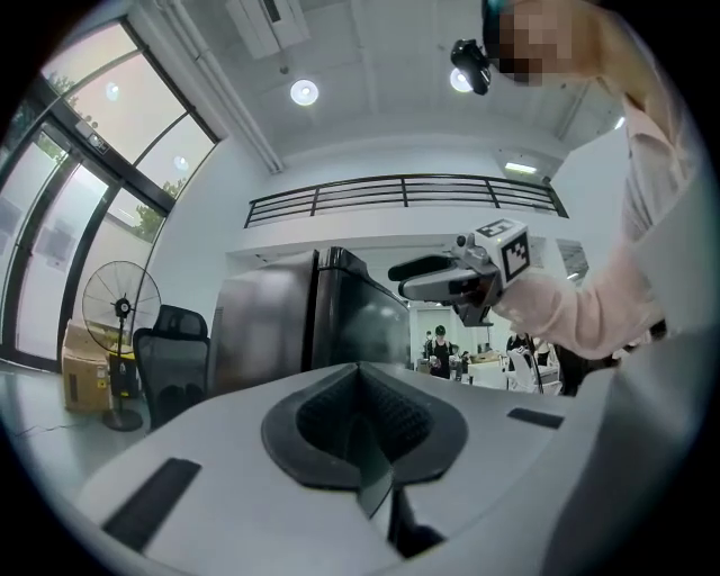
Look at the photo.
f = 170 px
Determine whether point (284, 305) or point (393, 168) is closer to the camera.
Point (284, 305).
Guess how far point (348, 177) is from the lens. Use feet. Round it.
10 ft.
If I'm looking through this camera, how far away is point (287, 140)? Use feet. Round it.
10 ft.
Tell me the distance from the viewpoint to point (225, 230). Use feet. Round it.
9 ft.
